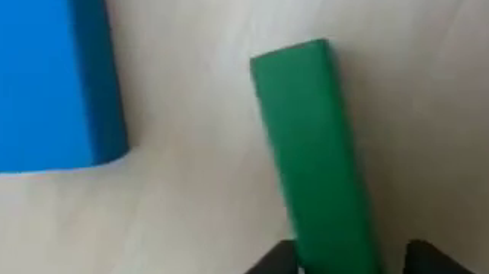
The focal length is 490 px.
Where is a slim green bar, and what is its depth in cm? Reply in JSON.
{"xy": [328, 224], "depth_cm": 9.5}
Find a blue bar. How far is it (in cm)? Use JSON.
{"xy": [25, 31], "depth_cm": 9.9}
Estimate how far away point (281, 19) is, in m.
0.11
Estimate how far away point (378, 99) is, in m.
0.11
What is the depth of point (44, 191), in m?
0.12
